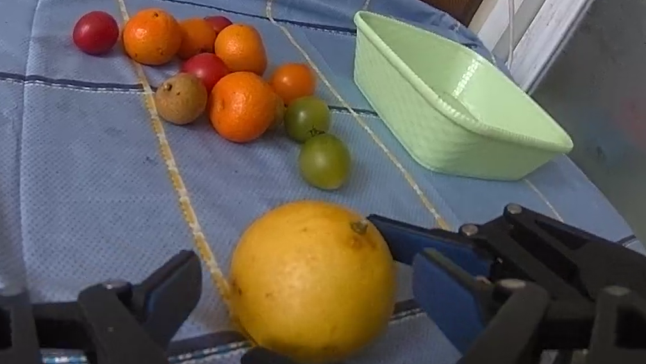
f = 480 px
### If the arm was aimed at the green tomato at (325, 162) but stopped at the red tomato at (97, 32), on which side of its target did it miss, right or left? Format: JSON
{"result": "left"}

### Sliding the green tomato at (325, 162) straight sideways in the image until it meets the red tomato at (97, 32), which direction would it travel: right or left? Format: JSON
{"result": "left"}

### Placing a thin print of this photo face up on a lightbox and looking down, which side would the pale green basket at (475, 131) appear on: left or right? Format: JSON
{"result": "right"}

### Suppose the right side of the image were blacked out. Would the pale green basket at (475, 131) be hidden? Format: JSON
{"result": "yes"}

